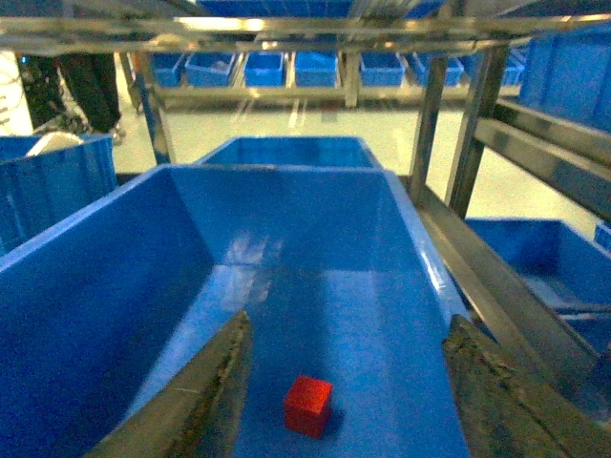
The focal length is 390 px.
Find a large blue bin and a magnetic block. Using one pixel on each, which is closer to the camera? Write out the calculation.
Large blue bin: at (286, 239), depth ~ 61.0 cm
Magnetic block: at (307, 405), depth ~ 33.1 cm
Depths: 33.1 < 61.0
Answer: magnetic block
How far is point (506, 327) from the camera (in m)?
0.529
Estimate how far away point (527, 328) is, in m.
0.495
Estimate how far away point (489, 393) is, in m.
0.078
